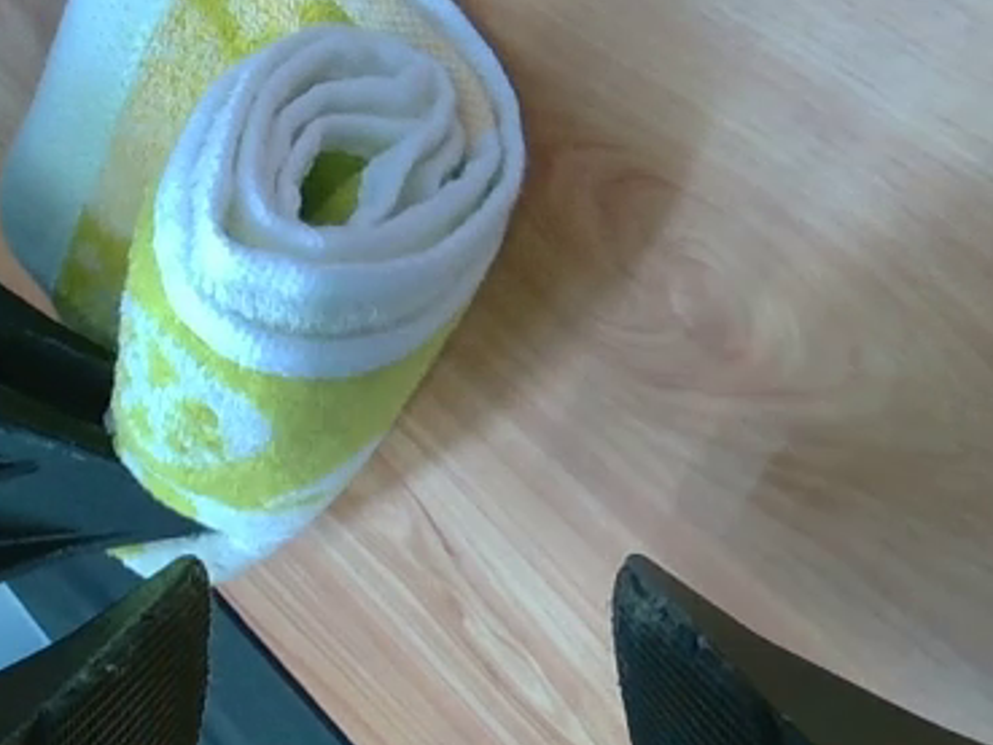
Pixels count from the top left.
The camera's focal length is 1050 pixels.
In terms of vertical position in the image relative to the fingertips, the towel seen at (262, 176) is further up.
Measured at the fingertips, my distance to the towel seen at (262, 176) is 6.1 cm.
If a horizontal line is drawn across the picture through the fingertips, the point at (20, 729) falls below it.
